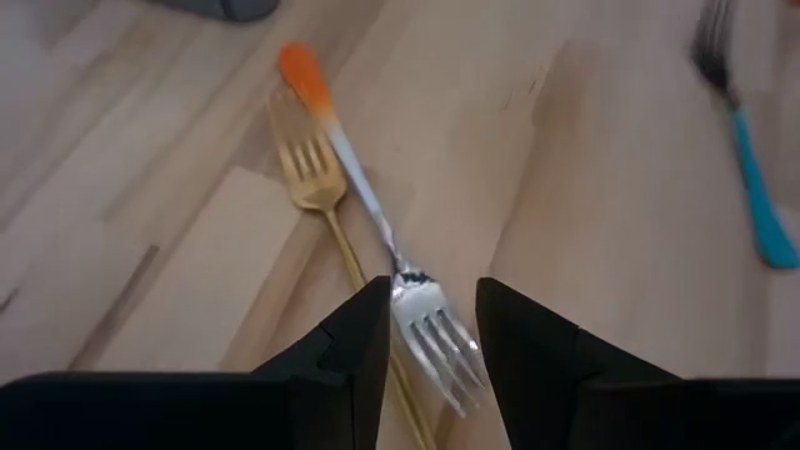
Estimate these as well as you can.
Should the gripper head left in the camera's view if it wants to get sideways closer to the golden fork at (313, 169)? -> Yes.
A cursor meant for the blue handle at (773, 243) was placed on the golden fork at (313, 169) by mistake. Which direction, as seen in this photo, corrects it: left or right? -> Right.
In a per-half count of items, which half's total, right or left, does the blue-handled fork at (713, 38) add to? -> Right.
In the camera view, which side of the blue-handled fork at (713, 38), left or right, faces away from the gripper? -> Right.
